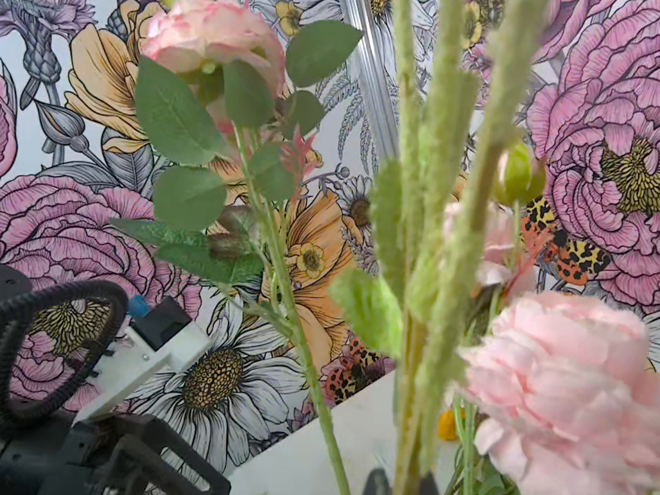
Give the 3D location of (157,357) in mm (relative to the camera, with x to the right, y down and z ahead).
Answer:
(-113, 70, 317)

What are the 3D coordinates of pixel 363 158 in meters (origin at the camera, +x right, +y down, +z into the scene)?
(0.074, -0.169, 0.894)

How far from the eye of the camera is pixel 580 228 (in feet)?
1.90

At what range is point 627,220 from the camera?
0.52 meters

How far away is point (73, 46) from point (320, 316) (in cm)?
55.2

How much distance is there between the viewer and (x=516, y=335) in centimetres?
13.1

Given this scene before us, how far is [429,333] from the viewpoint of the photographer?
0.07 m

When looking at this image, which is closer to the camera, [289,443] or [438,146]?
[438,146]

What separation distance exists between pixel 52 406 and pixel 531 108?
0.63 meters

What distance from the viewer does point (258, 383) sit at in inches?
32.06

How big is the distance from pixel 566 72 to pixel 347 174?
44.8 centimetres

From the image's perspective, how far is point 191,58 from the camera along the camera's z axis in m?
0.23

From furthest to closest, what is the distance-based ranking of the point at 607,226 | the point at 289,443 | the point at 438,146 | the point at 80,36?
the point at 289,443
the point at 80,36
the point at 607,226
the point at 438,146

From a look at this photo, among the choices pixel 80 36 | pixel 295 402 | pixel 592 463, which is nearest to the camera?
pixel 592 463

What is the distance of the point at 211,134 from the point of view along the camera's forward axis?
23.2cm

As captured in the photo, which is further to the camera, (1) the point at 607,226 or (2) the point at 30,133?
(2) the point at 30,133

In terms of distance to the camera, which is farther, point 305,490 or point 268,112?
point 305,490

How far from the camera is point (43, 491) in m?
0.26

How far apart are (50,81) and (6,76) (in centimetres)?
4.5

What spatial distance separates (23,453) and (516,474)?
0.28 meters

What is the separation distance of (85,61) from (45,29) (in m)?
0.05

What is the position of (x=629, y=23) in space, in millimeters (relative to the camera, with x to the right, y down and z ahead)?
(352, -247, 455)

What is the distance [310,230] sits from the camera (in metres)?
0.85
